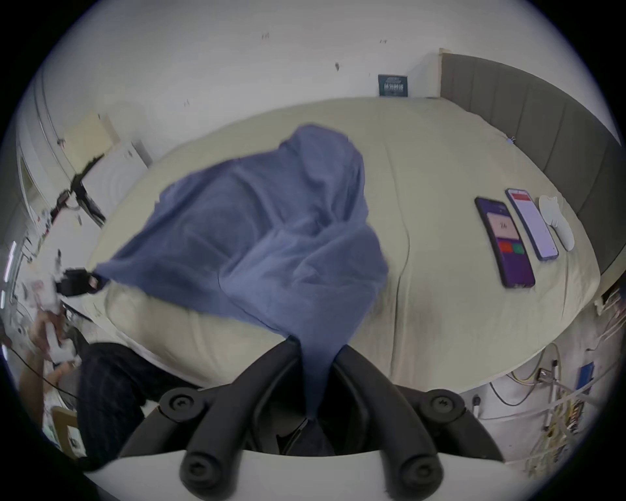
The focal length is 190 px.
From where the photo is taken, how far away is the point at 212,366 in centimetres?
17.7

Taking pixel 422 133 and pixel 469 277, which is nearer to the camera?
pixel 469 277

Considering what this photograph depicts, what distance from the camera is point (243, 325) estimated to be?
20.3cm

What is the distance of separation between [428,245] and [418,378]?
0.532 ft

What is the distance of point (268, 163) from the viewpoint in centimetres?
36.0

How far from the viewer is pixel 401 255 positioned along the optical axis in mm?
214

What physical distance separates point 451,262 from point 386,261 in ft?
0.29

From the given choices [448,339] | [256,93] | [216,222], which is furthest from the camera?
[256,93]

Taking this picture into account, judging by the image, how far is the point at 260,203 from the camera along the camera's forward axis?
0.30 meters

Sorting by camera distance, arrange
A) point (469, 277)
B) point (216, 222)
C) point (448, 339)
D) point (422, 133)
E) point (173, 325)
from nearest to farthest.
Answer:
point (448, 339), point (469, 277), point (173, 325), point (216, 222), point (422, 133)

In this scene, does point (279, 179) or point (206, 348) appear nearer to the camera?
point (206, 348)

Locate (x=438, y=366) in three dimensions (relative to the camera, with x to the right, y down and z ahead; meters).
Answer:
(0.130, 0.120, 0.138)

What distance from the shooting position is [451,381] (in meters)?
0.13

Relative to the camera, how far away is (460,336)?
0.15 m

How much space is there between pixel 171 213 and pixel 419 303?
1.682 ft

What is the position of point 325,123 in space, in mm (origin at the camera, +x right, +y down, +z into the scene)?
(40, -401, 493)

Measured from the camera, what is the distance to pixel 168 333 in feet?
0.67

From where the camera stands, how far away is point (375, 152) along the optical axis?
0.34 m

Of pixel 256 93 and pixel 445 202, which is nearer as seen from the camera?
pixel 445 202

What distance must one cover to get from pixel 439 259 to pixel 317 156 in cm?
25.4

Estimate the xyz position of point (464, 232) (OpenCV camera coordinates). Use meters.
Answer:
(0.218, -0.027, 0.208)

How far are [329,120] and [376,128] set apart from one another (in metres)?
0.17

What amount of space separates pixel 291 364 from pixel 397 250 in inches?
7.67
